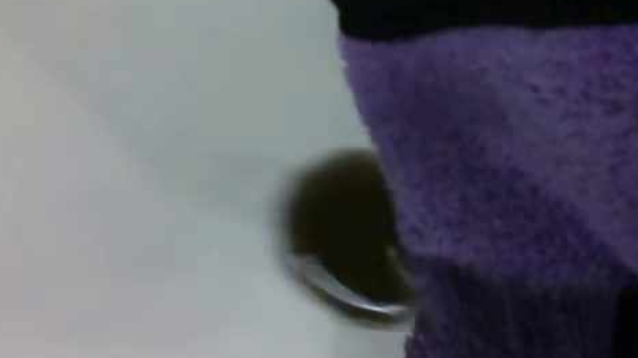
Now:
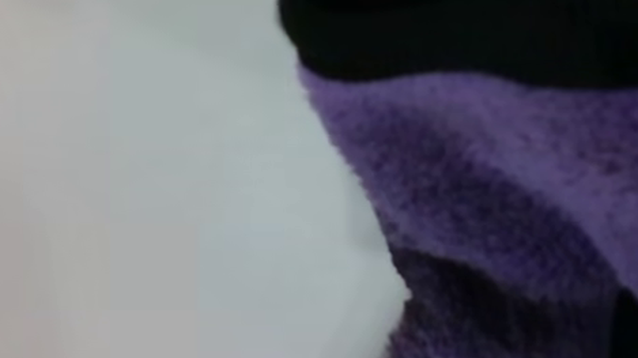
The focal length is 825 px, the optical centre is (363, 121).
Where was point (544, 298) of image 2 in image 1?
moved
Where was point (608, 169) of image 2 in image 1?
moved
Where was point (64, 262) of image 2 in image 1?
out of view
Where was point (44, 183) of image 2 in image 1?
out of view
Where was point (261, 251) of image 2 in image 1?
out of view
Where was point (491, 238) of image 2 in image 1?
moved
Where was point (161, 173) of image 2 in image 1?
out of view
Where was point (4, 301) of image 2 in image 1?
out of view
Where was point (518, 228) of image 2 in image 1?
moved
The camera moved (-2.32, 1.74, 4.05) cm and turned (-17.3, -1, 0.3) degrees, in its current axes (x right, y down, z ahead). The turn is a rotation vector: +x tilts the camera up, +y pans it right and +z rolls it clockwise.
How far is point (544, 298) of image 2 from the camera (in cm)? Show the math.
In image 1: it moved, so can't triangulate
Depth ≈ 13.4 cm
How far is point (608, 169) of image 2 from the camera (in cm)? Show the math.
In image 1: it moved, so can't triangulate
Depth ≈ 10.8 cm
